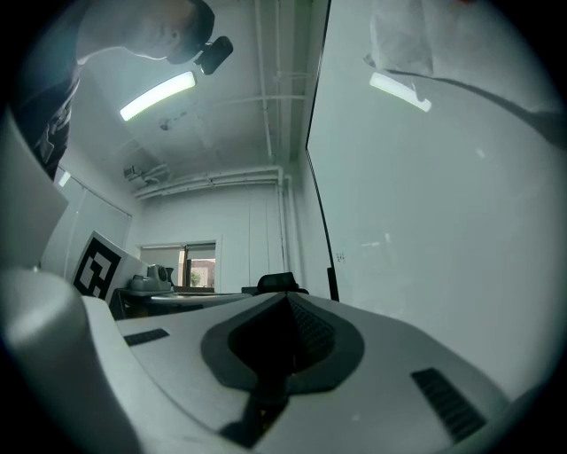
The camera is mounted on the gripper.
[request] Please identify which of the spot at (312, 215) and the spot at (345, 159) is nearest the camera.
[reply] The spot at (345, 159)
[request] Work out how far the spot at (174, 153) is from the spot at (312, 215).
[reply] 3.08 m
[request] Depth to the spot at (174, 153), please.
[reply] 2.14 m
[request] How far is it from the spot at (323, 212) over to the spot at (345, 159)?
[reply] 0.20 m
